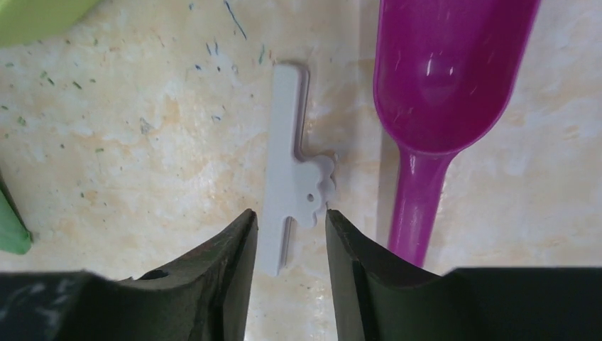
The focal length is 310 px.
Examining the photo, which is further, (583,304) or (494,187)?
(494,187)

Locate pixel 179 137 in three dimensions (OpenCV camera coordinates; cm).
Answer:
(-8.7, -2.5, 21.8)

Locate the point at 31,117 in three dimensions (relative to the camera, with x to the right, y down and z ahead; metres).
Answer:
(-0.213, -0.043, 0.239)

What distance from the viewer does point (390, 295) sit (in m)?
0.052

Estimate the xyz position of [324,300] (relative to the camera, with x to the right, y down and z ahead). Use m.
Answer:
(0.018, 0.100, 0.240)

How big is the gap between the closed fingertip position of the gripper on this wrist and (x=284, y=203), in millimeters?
57

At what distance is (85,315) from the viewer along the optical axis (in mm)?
32

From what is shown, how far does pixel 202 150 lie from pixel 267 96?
0.063 meters

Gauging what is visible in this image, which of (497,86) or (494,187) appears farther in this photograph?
(494,187)

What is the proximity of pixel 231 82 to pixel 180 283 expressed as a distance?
15.9 cm

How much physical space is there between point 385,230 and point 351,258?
0.130 meters

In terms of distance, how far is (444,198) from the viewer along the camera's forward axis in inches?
7.62

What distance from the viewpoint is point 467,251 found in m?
0.202

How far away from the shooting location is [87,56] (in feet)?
0.696

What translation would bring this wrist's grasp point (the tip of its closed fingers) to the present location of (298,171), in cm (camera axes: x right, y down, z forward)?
(0.2, -2.1, 4.8)

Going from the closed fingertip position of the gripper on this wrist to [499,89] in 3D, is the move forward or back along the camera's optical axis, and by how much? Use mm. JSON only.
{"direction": "back", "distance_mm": 21}

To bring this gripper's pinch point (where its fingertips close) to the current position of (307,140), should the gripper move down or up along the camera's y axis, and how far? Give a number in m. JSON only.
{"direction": "up", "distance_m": 0.041}

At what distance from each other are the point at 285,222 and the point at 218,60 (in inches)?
4.48

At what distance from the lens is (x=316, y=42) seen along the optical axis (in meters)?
0.179

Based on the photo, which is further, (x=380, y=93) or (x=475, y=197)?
(x=475, y=197)

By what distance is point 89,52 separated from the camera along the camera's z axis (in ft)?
0.691

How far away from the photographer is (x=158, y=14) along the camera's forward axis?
0.192 meters

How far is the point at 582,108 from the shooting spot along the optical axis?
16.3cm

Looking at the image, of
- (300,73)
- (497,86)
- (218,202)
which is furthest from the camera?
(218,202)

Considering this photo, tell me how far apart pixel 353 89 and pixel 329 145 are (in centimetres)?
3.7

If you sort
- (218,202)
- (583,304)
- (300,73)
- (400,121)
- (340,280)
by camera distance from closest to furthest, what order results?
(583,304) → (340,280) → (400,121) → (300,73) → (218,202)

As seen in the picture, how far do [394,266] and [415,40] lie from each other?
4.08 inches
